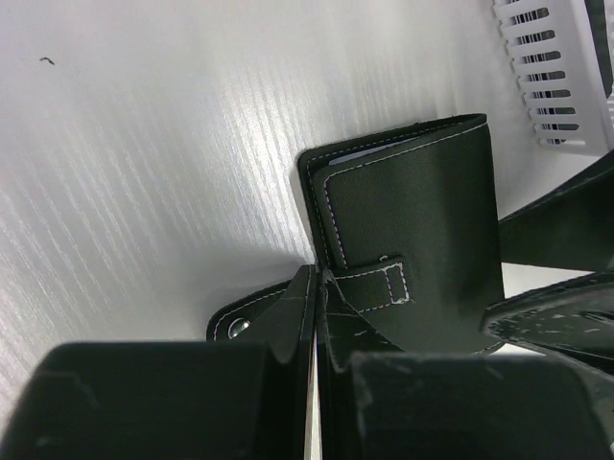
Say which is more distant from the camera: the point at <565, 38> or the point at <8, 116>.
the point at <565, 38>
Say the depth of the point at <285, 317>. Use cm.
9.4 centimetres
Assess if the point at <74, 137> is at a larger distance from the camera than the point at <581, 26>.
no
depth of the point at <34, 198>
Use cm.
10.6 centimetres
